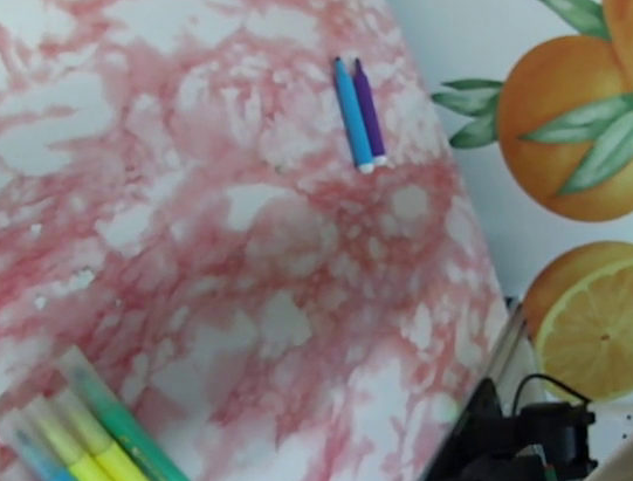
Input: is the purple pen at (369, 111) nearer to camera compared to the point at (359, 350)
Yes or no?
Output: no
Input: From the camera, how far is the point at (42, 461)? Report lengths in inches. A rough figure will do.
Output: Looks like 7 inches.
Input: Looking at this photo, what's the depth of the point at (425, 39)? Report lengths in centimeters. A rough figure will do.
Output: Roughly 68 centimeters from the viewpoint.
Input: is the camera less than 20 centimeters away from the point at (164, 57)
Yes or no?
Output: no
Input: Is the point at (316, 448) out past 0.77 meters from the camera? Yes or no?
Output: no
